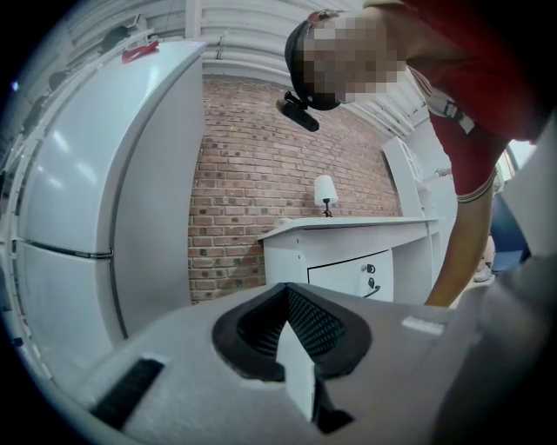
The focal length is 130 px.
Question: Need depth of the surface at (371, 195) from the camera. In centimetres, please.
Answer: 120.9 cm

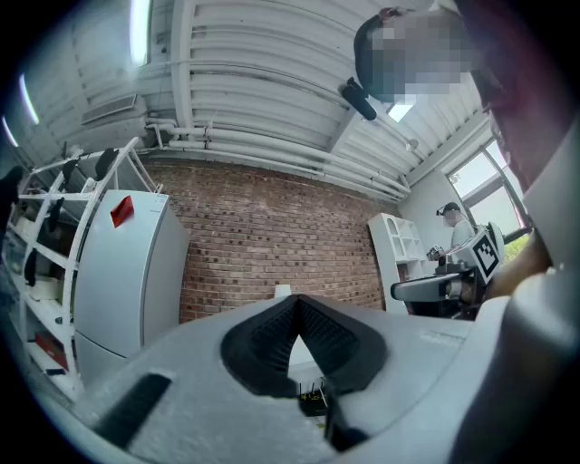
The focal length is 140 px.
Question: Need depth of the surface at (262, 120) from the camera. In centimetres, please.
Answer: 143.6 cm

